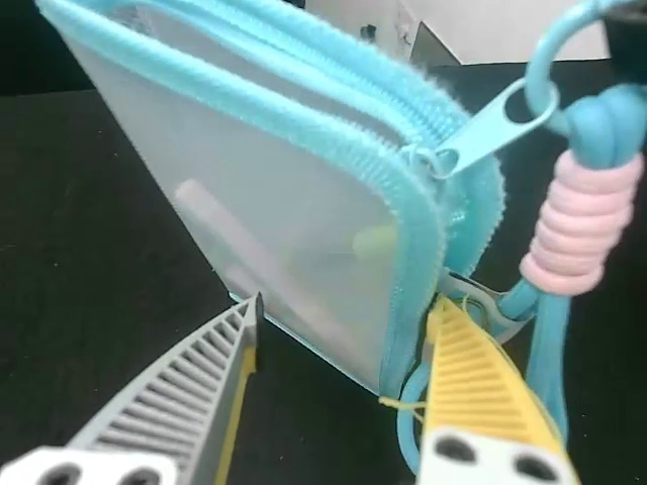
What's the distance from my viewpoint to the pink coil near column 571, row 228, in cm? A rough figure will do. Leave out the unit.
12

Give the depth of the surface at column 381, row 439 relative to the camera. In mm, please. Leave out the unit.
279

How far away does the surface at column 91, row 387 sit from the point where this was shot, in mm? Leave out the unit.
297

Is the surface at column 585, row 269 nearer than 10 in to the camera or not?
Yep.

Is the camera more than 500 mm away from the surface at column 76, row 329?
Nope.

